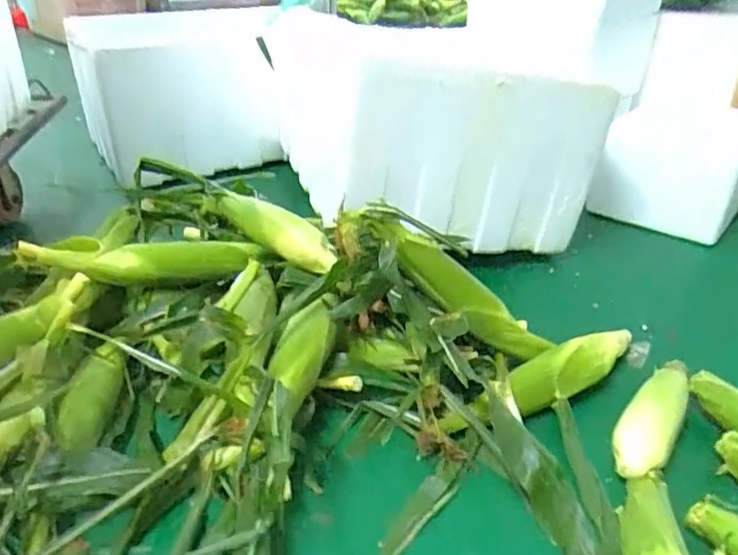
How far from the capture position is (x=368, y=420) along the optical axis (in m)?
0.717

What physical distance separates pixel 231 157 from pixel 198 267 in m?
1.261

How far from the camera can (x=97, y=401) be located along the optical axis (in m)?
0.666

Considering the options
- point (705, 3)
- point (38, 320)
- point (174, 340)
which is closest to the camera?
point (38, 320)

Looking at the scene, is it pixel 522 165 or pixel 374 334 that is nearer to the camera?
pixel 374 334

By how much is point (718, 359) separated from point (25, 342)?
41.36 inches

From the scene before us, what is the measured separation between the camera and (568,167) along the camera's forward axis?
991mm

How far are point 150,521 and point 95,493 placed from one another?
5.9 centimetres

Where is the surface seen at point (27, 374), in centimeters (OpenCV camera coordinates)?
(-36.8, 10.5, 64.6)

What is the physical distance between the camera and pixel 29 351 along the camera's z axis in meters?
0.667

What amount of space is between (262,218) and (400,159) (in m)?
0.643

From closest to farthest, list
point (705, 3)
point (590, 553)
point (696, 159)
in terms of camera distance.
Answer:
point (590, 553)
point (705, 3)
point (696, 159)

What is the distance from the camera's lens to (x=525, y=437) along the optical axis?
0.586 metres

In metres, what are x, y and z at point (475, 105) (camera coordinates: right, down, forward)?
(0.184, -0.297, 1.038)

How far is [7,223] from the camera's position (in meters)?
1.102

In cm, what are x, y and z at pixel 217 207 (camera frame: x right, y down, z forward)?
(-21.3, -9.9, 84.6)

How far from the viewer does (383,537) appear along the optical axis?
58.5 cm

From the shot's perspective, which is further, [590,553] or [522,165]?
[522,165]

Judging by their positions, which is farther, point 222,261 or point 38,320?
point 222,261

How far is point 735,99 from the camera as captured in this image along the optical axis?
136.0 cm

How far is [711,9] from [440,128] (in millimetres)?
674

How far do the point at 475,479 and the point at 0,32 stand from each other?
106.8cm

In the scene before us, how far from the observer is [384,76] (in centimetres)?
99.2
